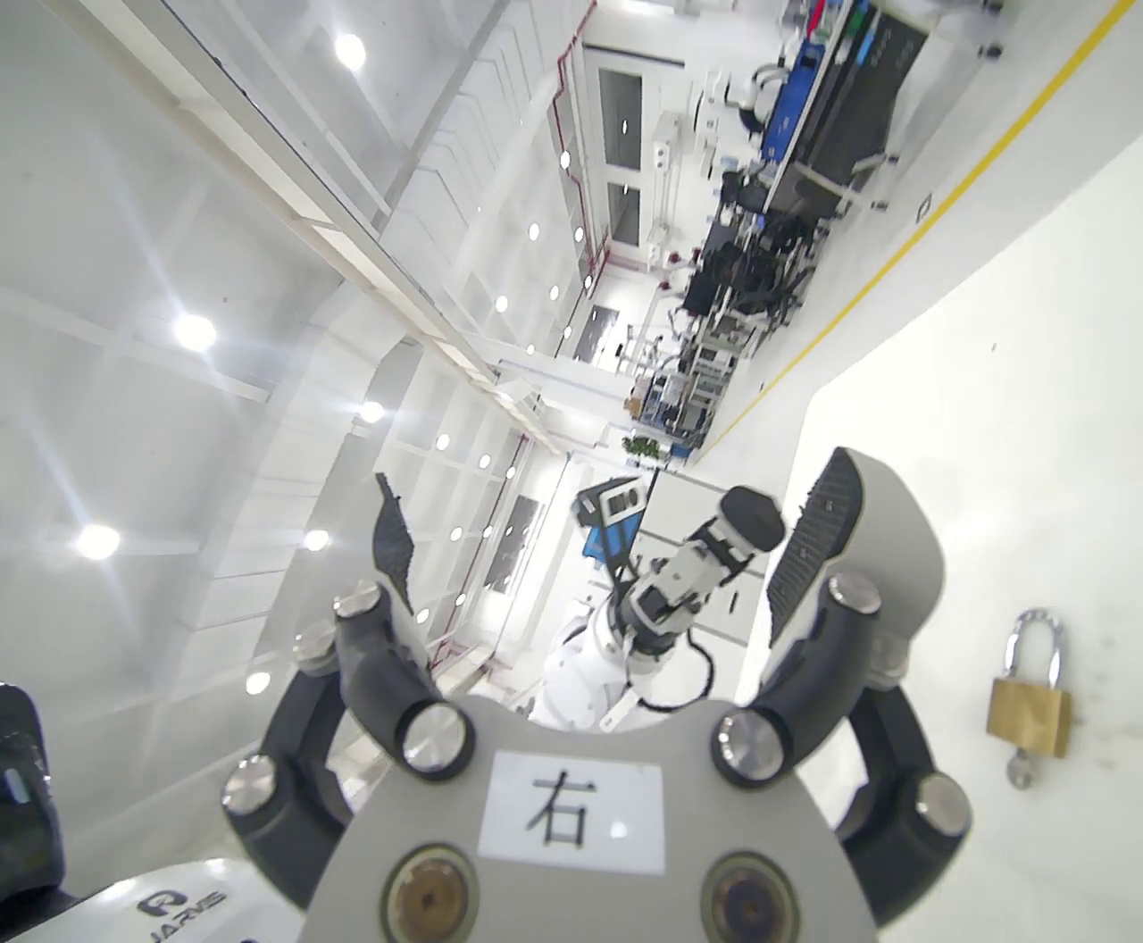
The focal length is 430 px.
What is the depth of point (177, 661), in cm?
335.9
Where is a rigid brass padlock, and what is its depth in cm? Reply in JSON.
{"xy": [1030, 715], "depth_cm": 22.5}
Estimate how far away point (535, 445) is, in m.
8.401
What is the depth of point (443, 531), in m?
6.979
